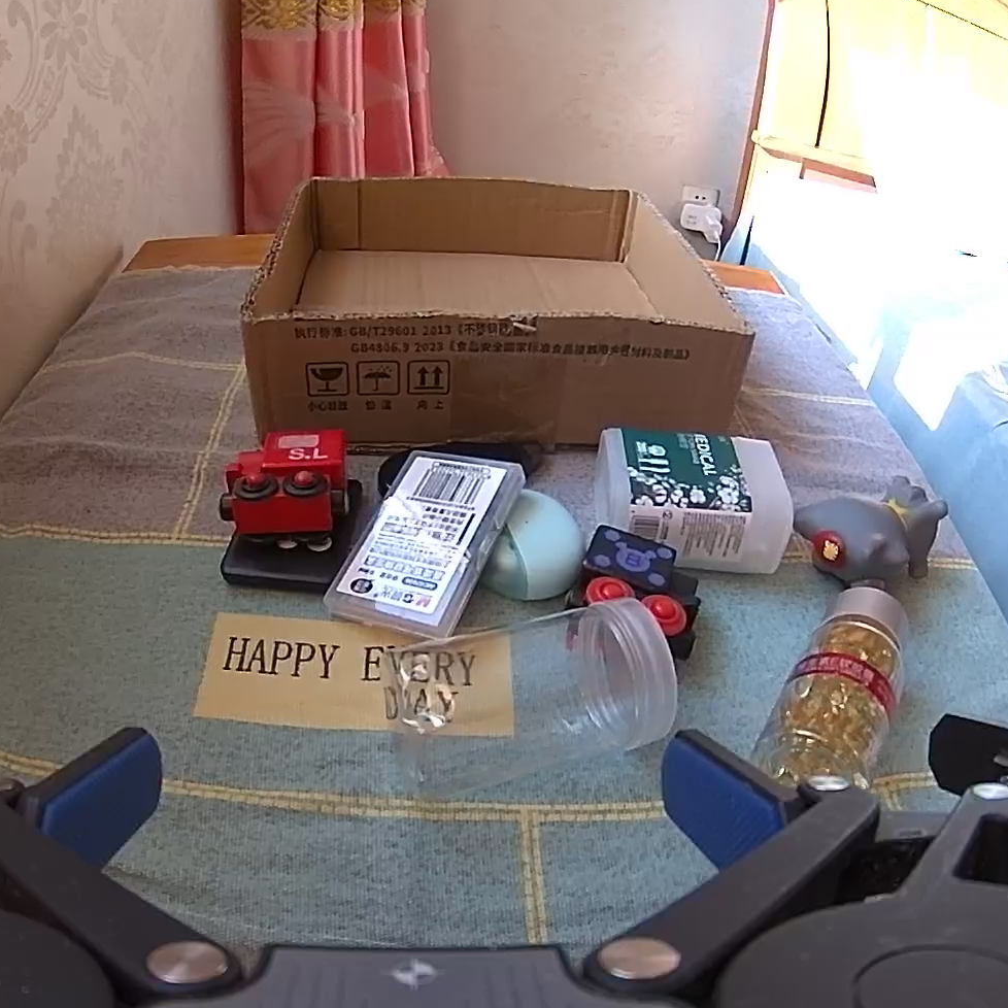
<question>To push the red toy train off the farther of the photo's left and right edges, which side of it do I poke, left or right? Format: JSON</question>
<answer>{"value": "left"}</answer>
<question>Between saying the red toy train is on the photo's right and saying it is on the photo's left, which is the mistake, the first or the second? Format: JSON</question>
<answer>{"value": "the first"}</answer>
